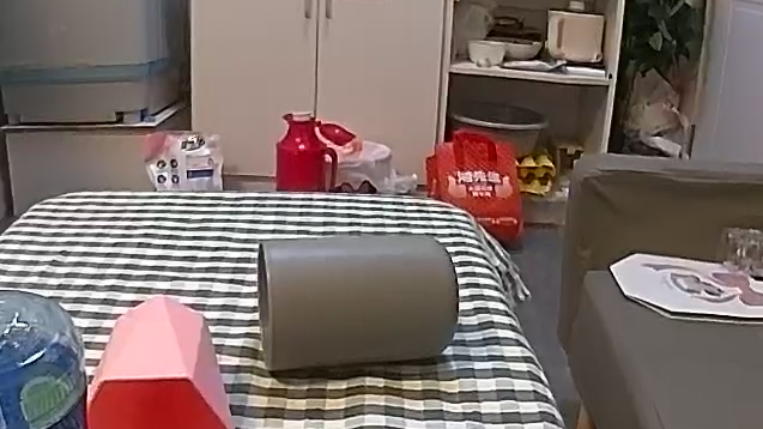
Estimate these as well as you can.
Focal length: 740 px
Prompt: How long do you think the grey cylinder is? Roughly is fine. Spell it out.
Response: One hundred three millimetres.

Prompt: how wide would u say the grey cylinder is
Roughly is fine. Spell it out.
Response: Sixty-eight millimetres.

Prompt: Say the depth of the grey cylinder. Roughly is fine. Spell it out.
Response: Three hundred sixty-nine millimetres.

